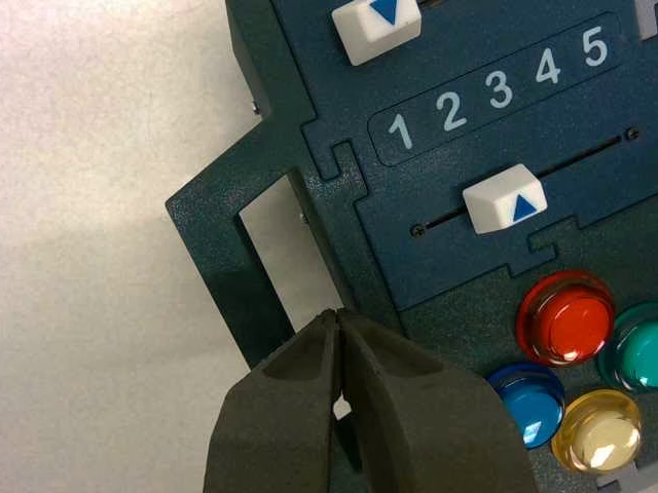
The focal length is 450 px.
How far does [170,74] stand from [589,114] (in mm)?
160

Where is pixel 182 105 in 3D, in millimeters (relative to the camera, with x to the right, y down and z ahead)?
(-65, -63, 194)

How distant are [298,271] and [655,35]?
0.520ft

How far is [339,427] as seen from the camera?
0.483 feet

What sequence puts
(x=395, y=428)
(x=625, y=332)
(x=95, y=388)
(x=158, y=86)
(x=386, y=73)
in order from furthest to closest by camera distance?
1. (x=95, y=388)
2. (x=158, y=86)
3. (x=625, y=332)
4. (x=386, y=73)
5. (x=395, y=428)

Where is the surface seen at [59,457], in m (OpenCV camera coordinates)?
(-0.139, 0.109, 0.220)

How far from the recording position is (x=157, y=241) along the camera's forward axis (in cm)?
20.5

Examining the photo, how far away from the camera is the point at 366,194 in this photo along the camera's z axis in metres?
0.128

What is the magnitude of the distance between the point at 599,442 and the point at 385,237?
10.5 centimetres

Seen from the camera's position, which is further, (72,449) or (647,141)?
(72,449)

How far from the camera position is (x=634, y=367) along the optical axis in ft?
0.490

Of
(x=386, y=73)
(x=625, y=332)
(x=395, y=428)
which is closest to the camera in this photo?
(x=395, y=428)

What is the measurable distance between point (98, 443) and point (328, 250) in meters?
0.179

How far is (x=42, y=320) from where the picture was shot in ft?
0.668

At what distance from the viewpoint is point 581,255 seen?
0.475 ft

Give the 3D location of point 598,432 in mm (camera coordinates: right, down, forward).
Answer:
(91, 63, 153)

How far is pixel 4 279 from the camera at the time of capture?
0.197 m

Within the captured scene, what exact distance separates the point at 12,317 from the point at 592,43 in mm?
252

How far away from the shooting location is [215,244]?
0.406 ft

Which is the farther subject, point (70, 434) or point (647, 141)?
point (70, 434)

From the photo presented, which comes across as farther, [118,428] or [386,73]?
[118,428]

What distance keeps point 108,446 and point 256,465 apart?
19.8 centimetres

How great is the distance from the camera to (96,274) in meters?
0.204
